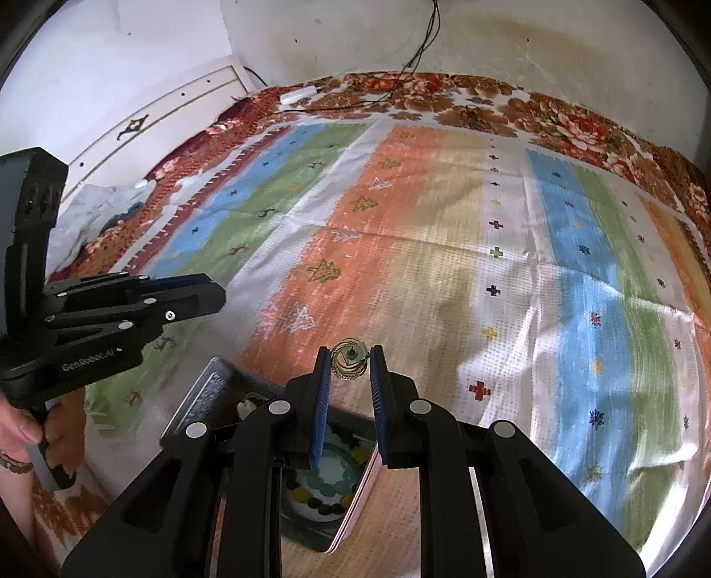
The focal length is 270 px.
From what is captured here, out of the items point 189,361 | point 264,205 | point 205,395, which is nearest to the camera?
point 205,395

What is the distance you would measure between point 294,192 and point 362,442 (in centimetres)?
38.8

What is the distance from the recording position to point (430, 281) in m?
0.287

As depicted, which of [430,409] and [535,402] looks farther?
[535,402]

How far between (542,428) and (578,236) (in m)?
0.287

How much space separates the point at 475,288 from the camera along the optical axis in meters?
0.271

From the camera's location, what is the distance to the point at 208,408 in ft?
0.597

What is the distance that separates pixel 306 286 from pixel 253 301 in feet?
0.209

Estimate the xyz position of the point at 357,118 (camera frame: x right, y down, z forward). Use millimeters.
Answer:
(10, -468, 635)

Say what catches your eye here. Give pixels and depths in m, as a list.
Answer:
- tin [208, 391]: 0.182 m

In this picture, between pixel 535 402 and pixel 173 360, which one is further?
pixel 173 360

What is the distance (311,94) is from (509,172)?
0.781m

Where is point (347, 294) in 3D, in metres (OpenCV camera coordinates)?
(-0.007, 0.003, 0.292)

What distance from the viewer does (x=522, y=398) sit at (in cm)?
19.3

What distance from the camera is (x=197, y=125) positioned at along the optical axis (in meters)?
0.794

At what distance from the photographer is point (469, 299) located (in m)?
0.265

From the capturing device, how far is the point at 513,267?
0.279 metres

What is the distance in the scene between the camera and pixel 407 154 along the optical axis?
473 millimetres
